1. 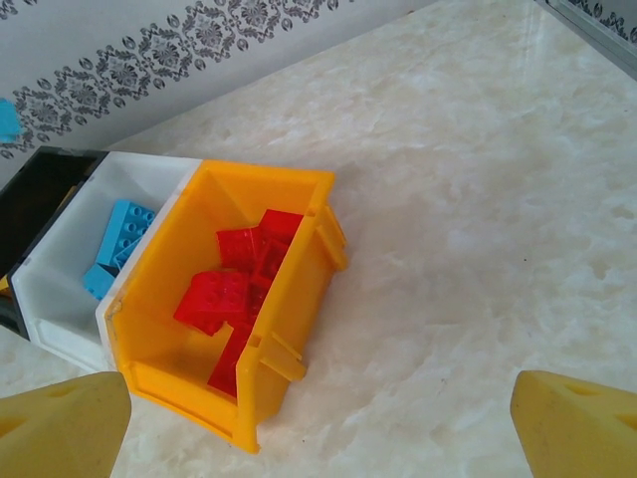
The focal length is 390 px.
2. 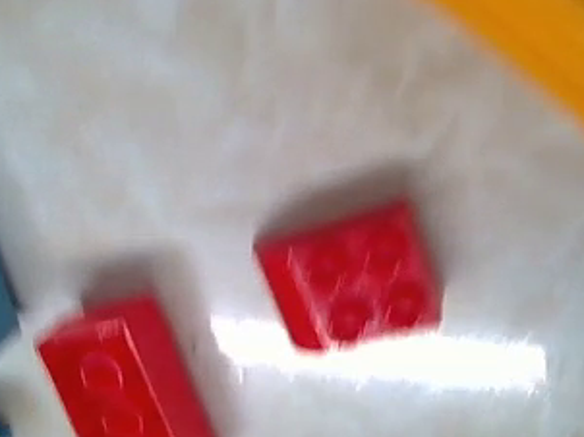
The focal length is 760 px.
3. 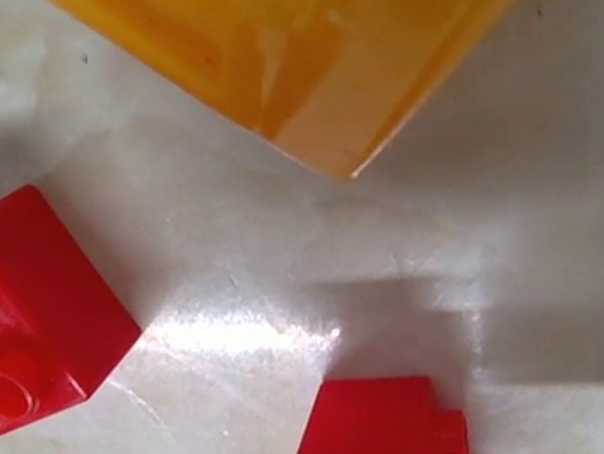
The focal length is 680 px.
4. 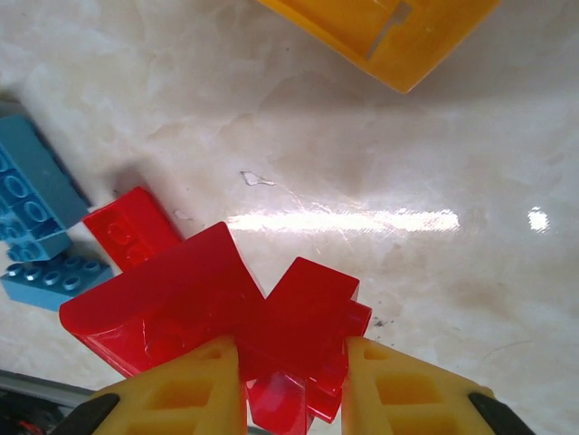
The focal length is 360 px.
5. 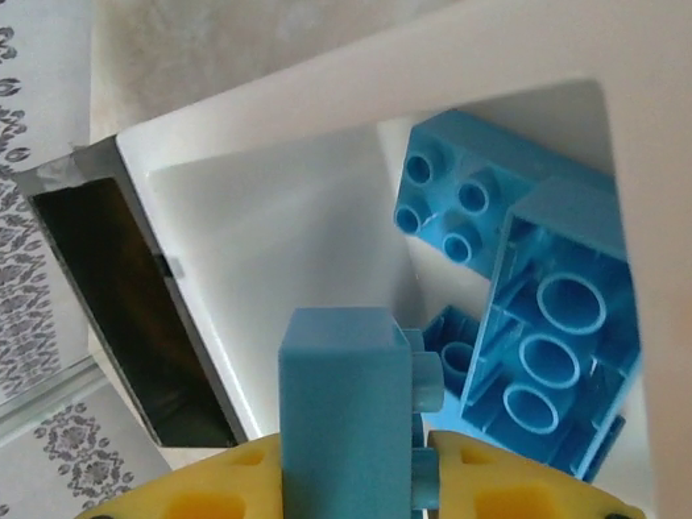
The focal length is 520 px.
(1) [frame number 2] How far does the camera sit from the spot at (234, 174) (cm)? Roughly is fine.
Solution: 22 centimeters
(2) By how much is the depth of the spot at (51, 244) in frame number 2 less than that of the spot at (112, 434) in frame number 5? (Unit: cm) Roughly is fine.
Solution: 49 centimeters
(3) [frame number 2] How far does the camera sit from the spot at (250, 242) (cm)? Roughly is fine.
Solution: 22 centimeters
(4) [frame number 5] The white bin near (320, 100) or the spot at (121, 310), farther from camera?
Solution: The spot at (121, 310)
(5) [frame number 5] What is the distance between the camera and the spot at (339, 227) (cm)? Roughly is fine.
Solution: 15 centimeters
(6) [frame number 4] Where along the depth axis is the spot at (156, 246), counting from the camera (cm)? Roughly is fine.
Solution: 19 centimeters
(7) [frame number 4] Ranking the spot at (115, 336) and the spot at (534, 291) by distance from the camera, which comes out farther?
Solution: The spot at (534, 291)
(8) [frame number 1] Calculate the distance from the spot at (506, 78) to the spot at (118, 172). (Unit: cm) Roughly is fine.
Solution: 38 centimeters
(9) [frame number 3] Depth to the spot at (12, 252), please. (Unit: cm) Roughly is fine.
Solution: 10 centimeters
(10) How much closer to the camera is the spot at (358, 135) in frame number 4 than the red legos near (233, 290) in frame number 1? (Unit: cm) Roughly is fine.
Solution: 14 centimeters
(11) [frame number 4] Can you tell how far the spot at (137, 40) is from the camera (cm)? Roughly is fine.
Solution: 15 centimeters
